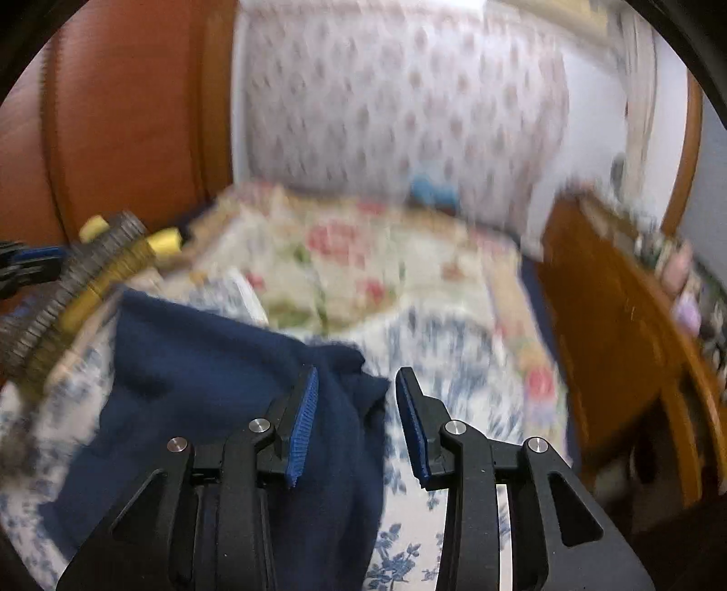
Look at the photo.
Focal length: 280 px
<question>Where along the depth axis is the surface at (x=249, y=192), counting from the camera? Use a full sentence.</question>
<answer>The surface at (x=249, y=192) appears at a camera distance of 123.4 centimeters.</answer>
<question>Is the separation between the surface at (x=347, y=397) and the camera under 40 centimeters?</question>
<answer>yes</answer>
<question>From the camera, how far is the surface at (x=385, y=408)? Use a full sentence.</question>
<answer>The range from the camera to the surface at (x=385, y=408) is 24.6 centimeters.</answer>
